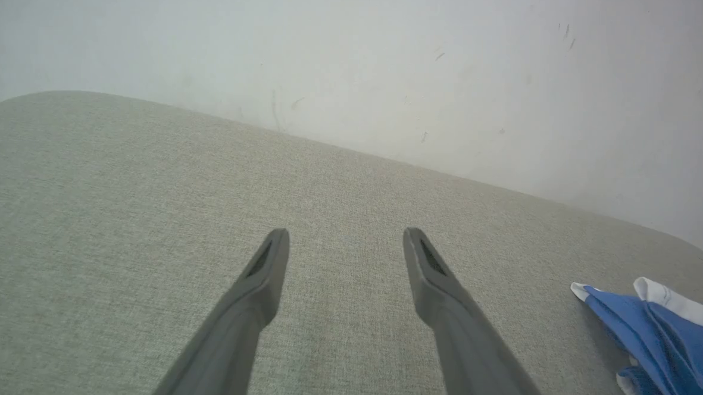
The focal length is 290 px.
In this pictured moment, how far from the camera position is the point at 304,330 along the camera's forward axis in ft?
0.551

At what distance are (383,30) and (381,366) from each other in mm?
424

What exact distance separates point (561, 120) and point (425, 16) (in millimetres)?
291

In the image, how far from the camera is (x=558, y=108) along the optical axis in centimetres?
46.9

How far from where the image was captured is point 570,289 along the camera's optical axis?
0.251m

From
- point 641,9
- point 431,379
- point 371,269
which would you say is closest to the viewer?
point 431,379

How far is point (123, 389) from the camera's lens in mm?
131

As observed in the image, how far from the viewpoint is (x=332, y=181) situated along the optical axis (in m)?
0.301

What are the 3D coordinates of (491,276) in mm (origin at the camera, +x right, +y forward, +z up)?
(115, 237, -65)

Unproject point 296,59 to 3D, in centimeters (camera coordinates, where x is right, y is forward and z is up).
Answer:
(-8.5, 45.3, 21.4)

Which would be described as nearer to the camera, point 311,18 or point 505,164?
point 311,18

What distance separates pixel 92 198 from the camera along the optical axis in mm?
211

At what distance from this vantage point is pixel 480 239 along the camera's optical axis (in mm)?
278

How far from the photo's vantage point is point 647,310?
0.652 ft

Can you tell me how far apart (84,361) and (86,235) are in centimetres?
8.4

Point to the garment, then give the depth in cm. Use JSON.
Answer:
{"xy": [680, 344], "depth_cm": 17.8}

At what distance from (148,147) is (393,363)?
0.282m

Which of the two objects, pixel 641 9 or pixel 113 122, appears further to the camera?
pixel 641 9
